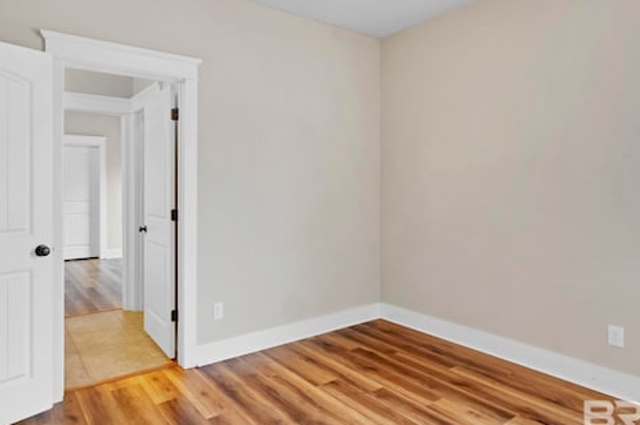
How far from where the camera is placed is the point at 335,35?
393cm

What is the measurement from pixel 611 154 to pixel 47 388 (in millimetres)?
3678

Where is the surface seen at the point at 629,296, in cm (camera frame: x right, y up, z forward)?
(187, -51, 283)

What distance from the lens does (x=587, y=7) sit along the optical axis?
2905 mm

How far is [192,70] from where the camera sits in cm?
301

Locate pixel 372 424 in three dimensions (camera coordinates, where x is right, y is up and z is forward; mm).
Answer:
(278, -1167, 2448)

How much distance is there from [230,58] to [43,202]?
1718 mm

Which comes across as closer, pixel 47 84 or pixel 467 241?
pixel 47 84

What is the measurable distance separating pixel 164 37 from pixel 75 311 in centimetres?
318

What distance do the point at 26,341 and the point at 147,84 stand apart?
108 inches

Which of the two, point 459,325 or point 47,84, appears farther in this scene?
point 459,325

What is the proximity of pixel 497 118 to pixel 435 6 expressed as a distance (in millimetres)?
1066

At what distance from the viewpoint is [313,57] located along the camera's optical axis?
3775mm

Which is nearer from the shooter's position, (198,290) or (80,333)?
(198,290)

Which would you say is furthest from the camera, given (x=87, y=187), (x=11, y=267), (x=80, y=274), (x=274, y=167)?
(x=87, y=187)

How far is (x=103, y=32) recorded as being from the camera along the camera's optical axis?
2.62 meters

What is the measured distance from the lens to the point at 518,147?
10.9 ft

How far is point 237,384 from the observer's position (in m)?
2.88

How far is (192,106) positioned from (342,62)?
162cm

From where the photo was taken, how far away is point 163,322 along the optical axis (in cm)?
333

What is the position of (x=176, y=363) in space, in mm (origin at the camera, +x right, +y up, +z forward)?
(-1074, -1124, 3147)

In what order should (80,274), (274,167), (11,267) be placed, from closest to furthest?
(11,267)
(274,167)
(80,274)

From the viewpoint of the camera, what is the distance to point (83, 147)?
7.96 m
